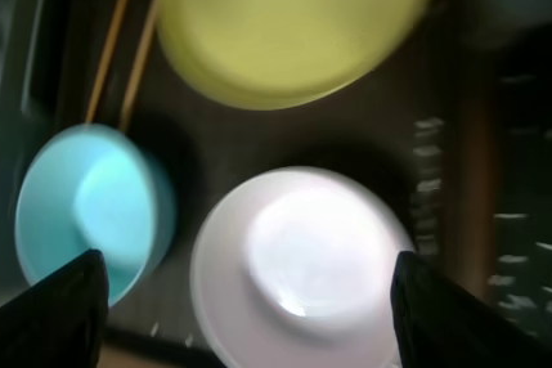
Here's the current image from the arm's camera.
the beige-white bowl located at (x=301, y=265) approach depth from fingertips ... 13 centimetres
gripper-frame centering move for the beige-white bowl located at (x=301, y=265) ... right by 4 centimetres; down by 11 centimetres
